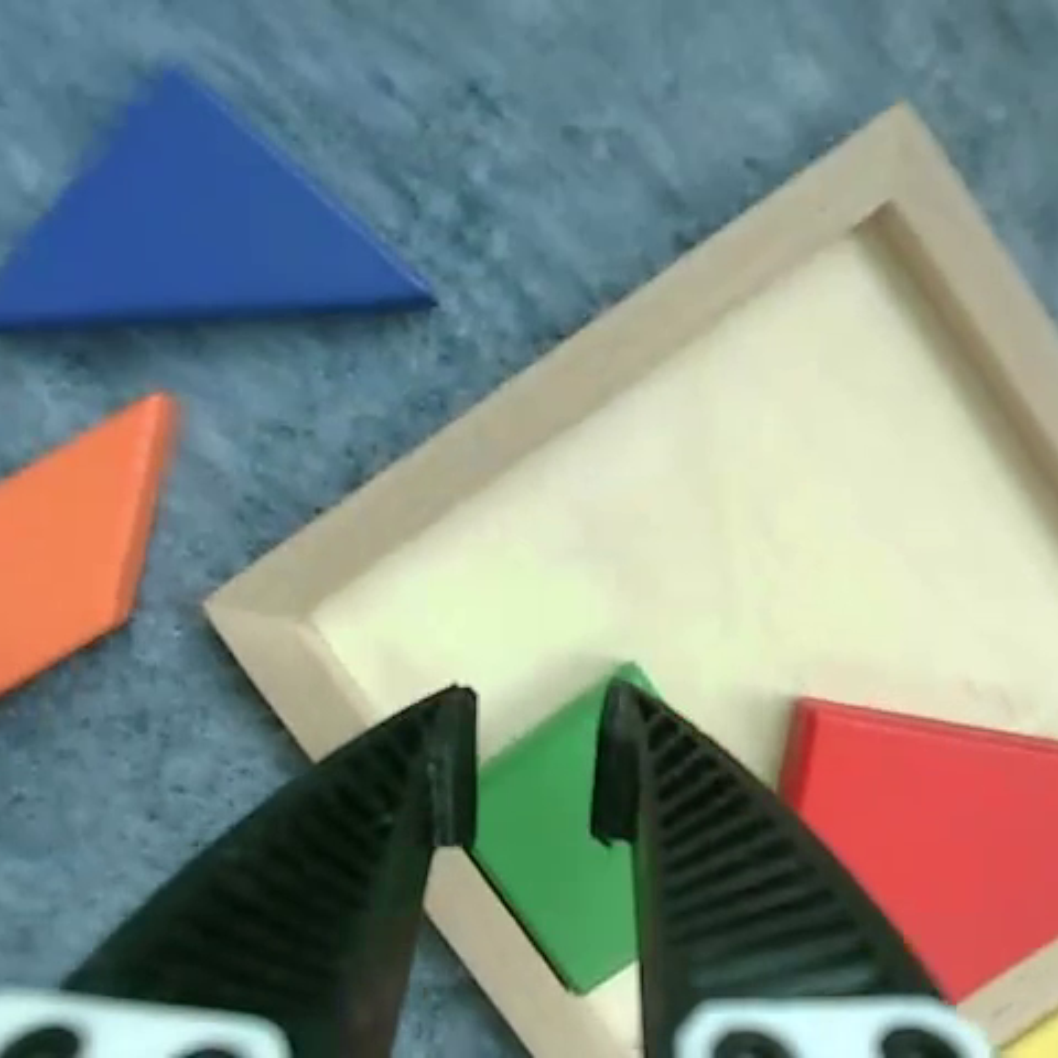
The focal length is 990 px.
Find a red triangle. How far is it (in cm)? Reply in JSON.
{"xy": [979, 816], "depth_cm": 14.3}
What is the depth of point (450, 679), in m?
0.150
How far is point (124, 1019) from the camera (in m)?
0.073
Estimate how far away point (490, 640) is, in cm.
14.9
